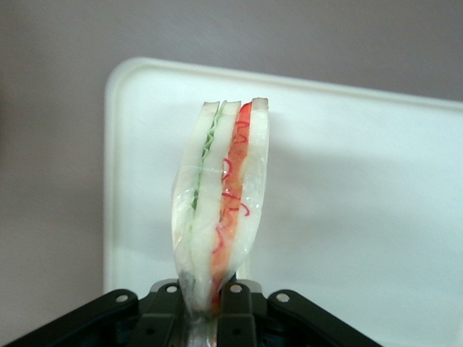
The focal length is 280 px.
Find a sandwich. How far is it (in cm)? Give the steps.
Position in the image: (221, 199)
Edge pixels: (172, 199), (261, 209)
Size in pixels = sqrt((261 - 172)**2 + (209 - 199)**2) = 90 px
True size ~ 4.6 cm
Distance = focal length * true size / size in pixels = 280 * 4.6 / 90 = 14.3 cm
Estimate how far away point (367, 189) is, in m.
0.255
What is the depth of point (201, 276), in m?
0.122
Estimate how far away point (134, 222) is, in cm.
27.5
